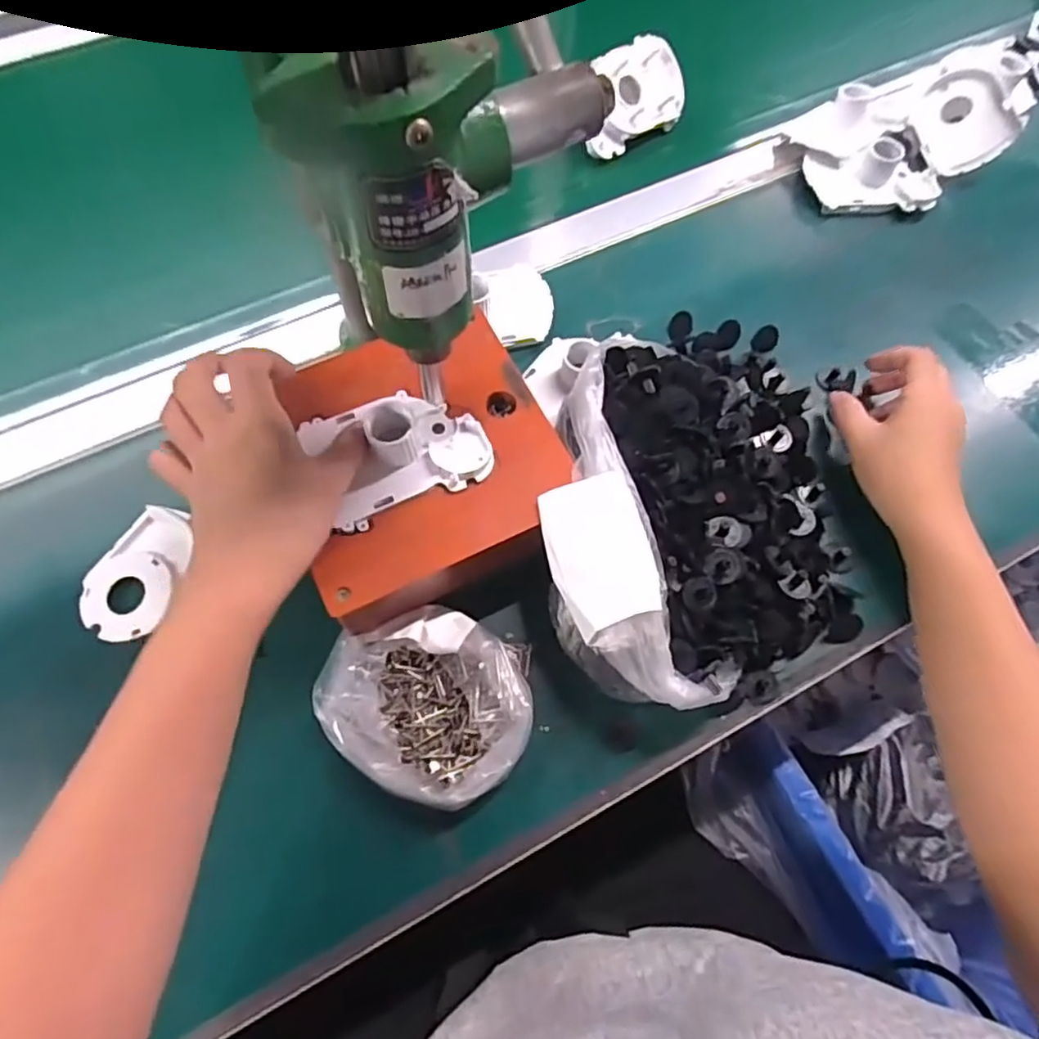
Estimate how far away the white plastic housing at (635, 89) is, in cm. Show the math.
Endpoints: (621, 45), (620, 156)
Physical size ~ 9.4 cm
Size in the image = sqrt((621 - 620)**2 + (156 - 45)**2) = 111 px
Focal length ~ 650 px
Depth = focal length * physical size / size in the image = 650 * 9.4 / 111 = 55.0 cm
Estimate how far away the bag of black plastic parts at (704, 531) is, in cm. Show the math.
Endpoints: (687, 311), (687, 710)
Physical size ~ 24.2 cm
Size in the image = 710 - 311 = 399 px
Depth = focal length * physical size / size in the image = 650 * 24.2 / 399 = 39.4 cm
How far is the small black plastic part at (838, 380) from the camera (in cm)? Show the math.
Endpoints: (815, 379), (857, 379)
Physical size ~ 3.0 cm
Size in the image = 857 - 815 = 42 px
Depth = focal length * physical size / size in the image = 650 * 3.0 / 42 = 46.4 cm
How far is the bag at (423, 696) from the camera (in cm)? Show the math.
Endpoints: (312, 707), (533, 707)
Physical size ~ 12.3 cm
Size in the image = 533 - 312 = 221 px
Depth = focal length * physical size / size in the image = 650 * 12.3 / 221 = 36.2 cm
